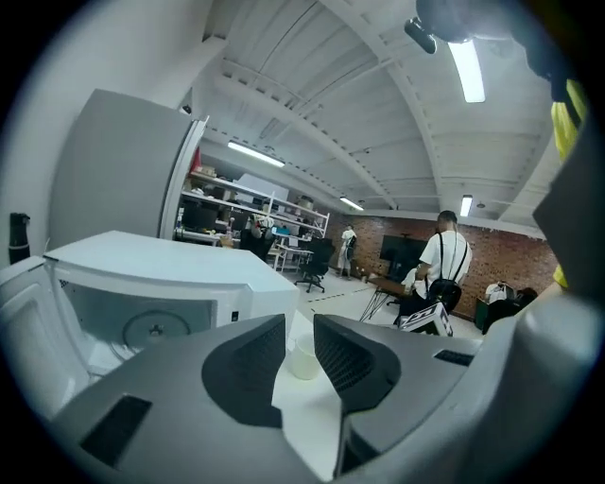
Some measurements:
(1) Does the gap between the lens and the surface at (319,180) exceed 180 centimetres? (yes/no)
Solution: Yes.
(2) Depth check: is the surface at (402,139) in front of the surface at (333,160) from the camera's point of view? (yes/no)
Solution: Yes.
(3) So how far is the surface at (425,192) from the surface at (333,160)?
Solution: 253 centimetres.
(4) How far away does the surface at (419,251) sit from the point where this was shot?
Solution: 344 centimetres.
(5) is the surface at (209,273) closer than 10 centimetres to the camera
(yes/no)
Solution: No.
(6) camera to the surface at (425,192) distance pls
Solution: 293 centimetres.
